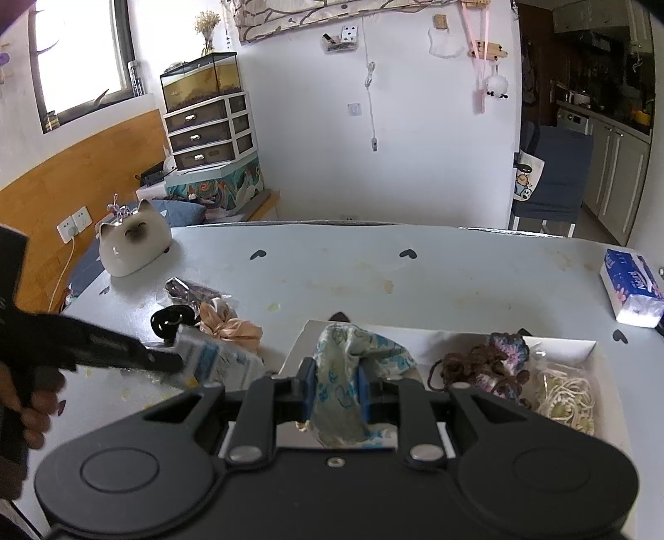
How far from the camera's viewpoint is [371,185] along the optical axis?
1.324 m

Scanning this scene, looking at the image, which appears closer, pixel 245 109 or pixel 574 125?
pixel 245 109

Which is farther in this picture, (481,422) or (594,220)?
(594,220)

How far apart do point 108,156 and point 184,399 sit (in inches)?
59.40

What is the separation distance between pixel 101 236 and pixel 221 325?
1.342 feet

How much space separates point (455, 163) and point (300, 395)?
131.0 cm

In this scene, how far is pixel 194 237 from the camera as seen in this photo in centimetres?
63.4

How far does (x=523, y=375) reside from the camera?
0.235m

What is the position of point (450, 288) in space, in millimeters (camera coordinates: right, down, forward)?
(155, 0, 410)

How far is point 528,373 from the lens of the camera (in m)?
0.236

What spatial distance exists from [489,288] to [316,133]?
1.114 meters

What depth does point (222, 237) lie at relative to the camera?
60.8 cm

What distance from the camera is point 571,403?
0.694ft

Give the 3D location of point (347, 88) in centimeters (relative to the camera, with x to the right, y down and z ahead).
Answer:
(3.1, -81.2, 106.8)

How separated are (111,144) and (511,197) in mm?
1853

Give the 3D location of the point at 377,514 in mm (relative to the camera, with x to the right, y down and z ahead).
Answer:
(6, 37, 40)

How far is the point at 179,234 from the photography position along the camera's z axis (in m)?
0.662

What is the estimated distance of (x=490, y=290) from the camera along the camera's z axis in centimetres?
39.6

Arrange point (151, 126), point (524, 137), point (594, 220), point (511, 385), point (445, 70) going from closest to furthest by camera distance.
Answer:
point (511, 385)
point (445, 70)
point (524, 137)
point (151, 126)
point (594, 220)

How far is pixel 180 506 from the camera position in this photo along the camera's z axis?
0.037m

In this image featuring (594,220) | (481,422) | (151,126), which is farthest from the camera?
(594,220)

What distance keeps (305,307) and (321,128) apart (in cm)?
106.8

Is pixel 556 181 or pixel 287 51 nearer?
pixel 287 51
